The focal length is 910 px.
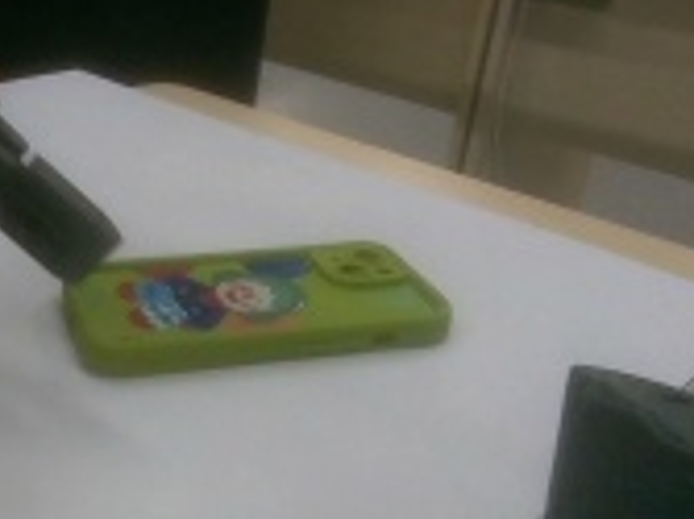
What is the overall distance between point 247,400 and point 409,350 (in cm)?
7.8

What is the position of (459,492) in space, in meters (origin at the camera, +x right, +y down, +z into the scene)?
(0.035, 0.074, 0.296)

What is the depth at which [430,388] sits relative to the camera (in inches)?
13.86

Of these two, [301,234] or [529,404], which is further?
[301,234]

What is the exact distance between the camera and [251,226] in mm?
470

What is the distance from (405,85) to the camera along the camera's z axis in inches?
78.35

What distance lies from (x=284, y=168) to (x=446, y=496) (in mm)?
299

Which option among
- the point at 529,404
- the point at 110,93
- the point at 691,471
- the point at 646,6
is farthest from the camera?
the point at 646,6

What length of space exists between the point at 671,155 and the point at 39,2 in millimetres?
1109

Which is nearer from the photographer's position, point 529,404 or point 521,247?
point 529,404

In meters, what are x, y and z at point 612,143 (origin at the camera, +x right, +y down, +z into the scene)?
(0.458, -0.201, 1.796)

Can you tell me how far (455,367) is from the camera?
1.208 ft

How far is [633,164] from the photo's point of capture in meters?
1.78

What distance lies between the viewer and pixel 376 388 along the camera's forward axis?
346 millimetres

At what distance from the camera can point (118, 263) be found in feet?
1.26

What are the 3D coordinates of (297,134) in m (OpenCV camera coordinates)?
(-0.039, -0.089, 0.675)

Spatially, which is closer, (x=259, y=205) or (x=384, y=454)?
(x=384, y=454)

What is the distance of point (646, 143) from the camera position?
1762 millimetres

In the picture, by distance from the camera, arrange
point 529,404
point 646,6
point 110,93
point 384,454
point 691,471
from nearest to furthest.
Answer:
point 691,471, point 384,454, point 529,404, point 110,93, point 646,6

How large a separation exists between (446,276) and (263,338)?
0.13 m

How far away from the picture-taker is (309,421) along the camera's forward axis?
318 millimetres

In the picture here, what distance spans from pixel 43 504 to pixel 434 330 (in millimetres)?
181

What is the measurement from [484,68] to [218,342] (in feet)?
5.28
